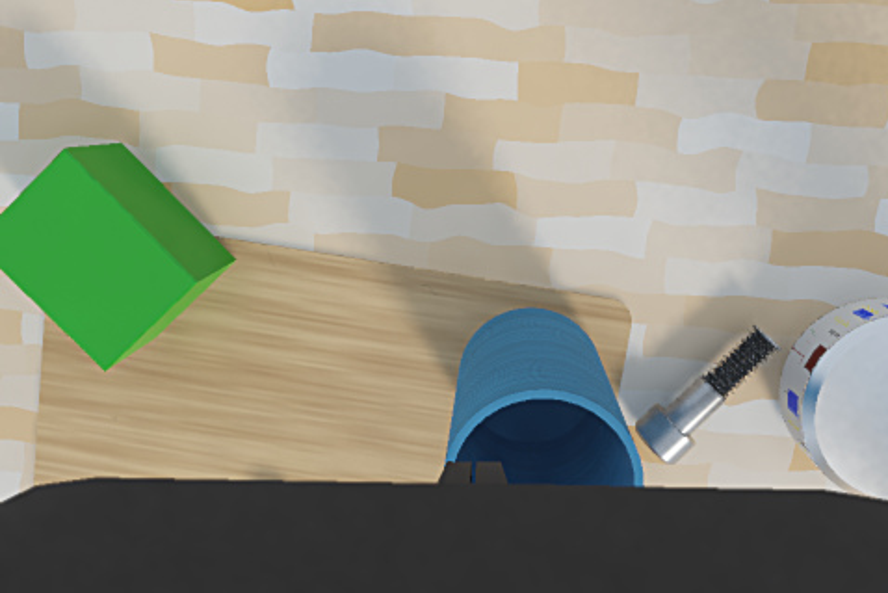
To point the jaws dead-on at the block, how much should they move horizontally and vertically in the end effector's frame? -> Approximately 0.150 m left and 0.007 m up.
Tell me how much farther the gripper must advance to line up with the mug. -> Roughly 0.222 m ahead of the tips.
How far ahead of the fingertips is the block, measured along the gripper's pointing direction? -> Around 0.178 m forward.
